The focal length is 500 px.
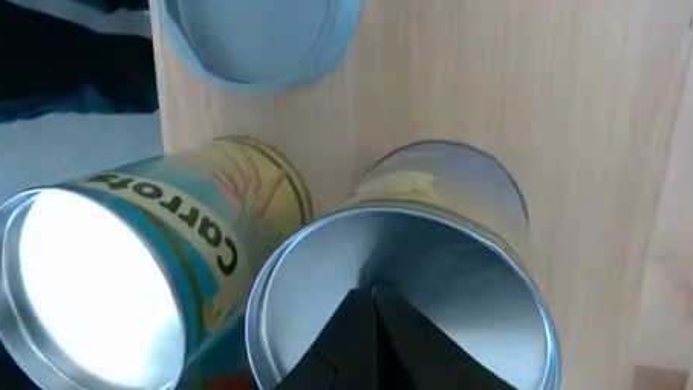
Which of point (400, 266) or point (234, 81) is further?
point (234, 81)

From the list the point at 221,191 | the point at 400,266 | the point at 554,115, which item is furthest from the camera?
the point at 554,115

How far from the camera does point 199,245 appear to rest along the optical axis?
13.0 cm

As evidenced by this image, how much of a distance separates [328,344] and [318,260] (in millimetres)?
32

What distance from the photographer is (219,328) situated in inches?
5.28

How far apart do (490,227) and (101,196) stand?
0.091 metres

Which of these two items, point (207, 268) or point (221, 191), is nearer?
point (207, 268)

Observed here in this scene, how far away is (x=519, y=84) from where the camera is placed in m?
0.174

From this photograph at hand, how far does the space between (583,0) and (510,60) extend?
0.088 ft

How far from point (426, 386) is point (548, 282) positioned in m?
0.138

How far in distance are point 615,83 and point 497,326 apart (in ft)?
0.349

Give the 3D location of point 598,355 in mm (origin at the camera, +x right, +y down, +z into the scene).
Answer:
(96, 61, 191)

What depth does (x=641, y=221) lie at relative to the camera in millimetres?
176

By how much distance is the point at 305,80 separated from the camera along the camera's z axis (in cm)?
18.3

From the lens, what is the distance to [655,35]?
163 mm

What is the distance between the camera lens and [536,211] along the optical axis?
18.2 cm

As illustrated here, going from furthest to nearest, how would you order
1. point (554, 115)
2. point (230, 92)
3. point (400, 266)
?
point (230, 92), point (554, 115), point (400, 266)

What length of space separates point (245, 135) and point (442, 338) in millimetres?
143

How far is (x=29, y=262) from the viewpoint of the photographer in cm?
12.6

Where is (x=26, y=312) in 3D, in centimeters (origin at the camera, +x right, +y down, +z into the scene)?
(-8.8, 3.2, 12.9)

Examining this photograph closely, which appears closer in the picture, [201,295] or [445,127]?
[201,295]

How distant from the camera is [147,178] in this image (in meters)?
0.136

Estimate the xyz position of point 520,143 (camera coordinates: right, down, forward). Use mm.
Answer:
(60, -18, 178)
